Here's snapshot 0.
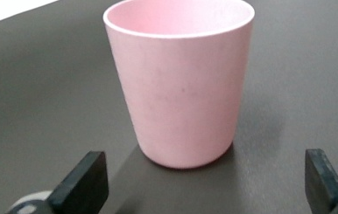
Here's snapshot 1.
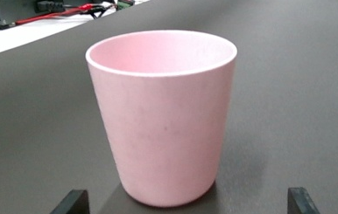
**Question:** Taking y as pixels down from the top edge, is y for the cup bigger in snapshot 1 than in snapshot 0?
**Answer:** Yes.

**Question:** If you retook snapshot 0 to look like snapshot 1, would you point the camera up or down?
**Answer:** Up.

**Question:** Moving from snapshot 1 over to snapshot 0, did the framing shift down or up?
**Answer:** Down.

